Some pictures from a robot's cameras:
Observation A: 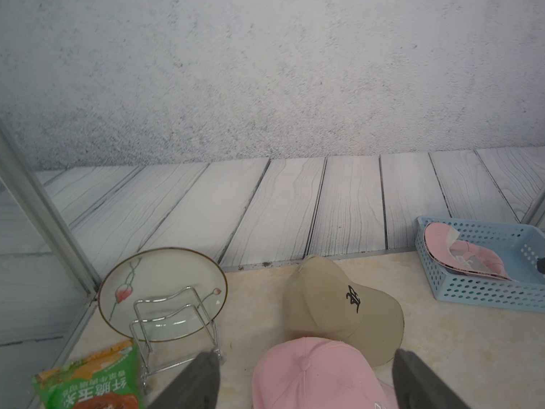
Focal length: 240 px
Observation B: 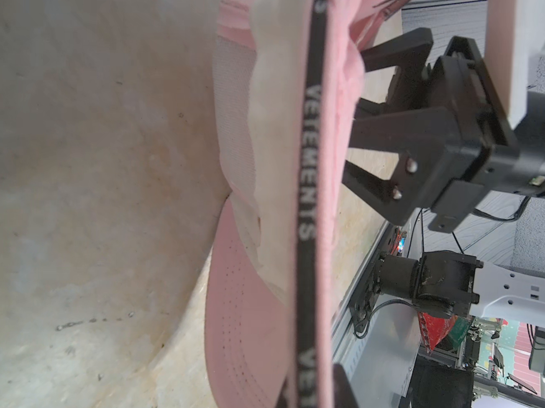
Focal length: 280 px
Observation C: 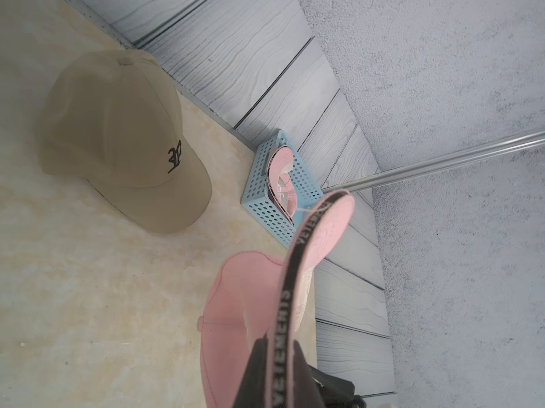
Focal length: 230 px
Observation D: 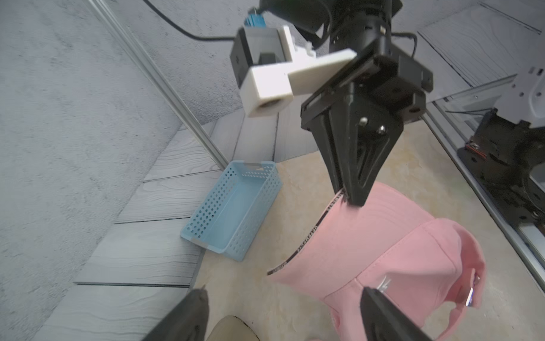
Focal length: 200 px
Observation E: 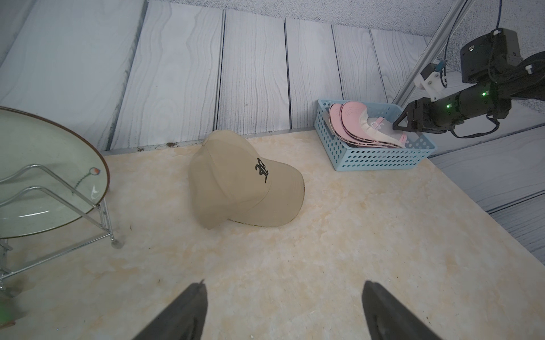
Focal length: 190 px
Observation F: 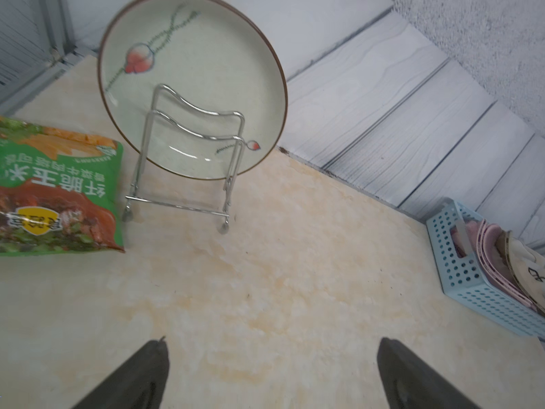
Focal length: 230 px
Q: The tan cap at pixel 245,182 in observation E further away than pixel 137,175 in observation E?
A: no
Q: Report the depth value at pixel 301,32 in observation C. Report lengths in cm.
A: roughly 39.5cm
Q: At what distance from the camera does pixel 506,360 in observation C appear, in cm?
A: roughly 51.4cm
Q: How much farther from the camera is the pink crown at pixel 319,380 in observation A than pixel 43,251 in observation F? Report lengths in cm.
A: 9.5cm
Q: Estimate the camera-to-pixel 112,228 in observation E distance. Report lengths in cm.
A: roughly 30.5cm
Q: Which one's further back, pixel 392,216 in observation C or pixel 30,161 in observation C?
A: pixel 392,216 in observation C
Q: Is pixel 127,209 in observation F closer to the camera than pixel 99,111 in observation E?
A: yes
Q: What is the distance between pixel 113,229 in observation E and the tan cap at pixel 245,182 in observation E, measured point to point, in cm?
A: roughly 22.4cm
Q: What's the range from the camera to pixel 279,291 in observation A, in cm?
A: roughly 51.4cm
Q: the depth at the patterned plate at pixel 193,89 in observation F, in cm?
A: roughly 22.8cm
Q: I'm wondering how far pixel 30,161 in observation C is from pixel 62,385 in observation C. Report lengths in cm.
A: roughly 23.0cm
